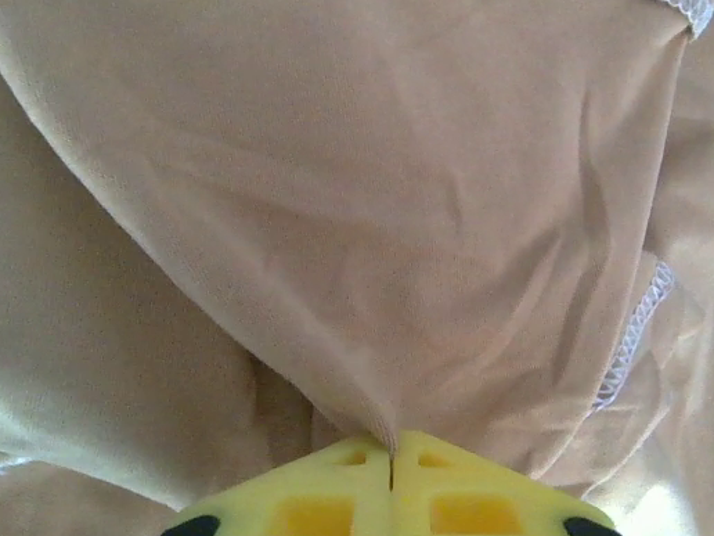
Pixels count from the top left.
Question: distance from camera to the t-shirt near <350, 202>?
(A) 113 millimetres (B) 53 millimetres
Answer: (A) 113 millimetres

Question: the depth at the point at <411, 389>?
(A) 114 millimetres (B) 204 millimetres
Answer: (A) 114 millimetres

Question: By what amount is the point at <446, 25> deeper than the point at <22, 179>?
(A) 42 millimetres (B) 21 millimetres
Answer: (B) 21 millimetres

